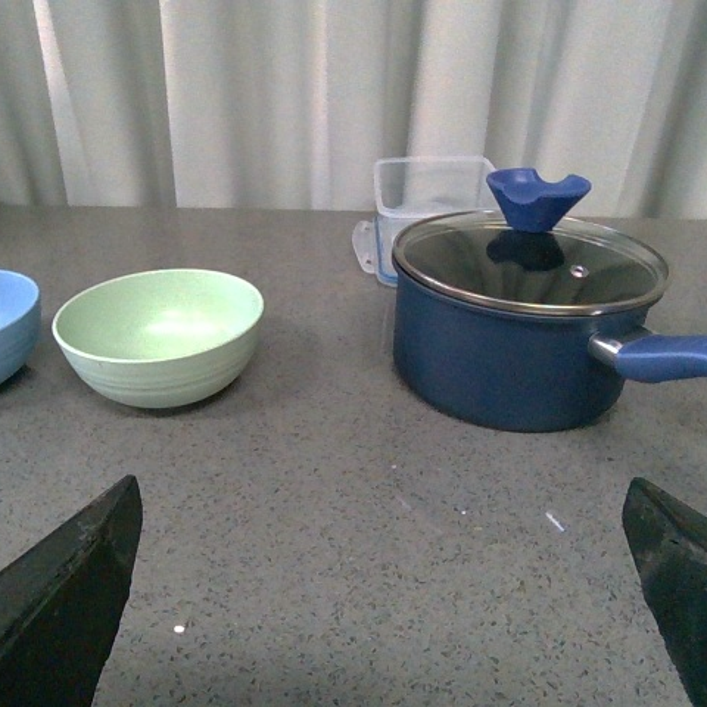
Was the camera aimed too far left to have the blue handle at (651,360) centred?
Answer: Yes.
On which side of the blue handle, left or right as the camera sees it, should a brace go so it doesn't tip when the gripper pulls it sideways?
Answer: Left.
